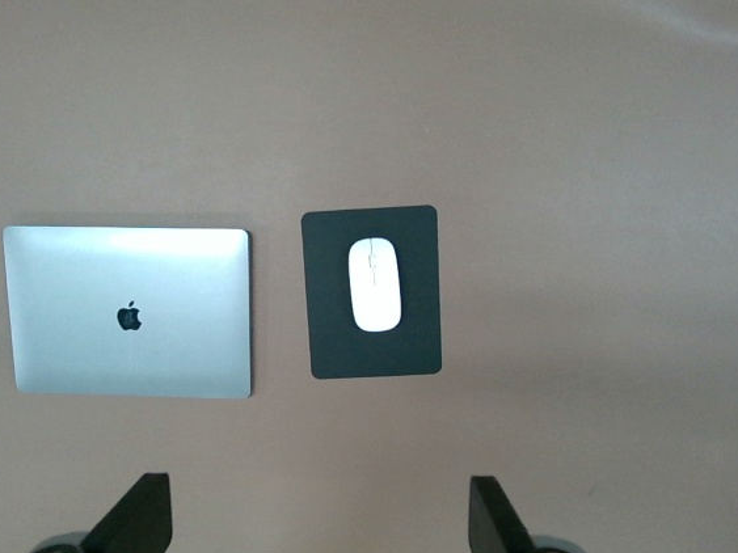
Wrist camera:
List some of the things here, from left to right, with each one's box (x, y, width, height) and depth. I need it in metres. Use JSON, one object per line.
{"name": "silver laptop", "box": [4, 225, 248, 173], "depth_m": 0.631}
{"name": "black mouse pad", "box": [301, 206, 141, 173], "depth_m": 0.641}
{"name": "white computer mouse", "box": [349, 237, 52, 95], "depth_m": 0.600}

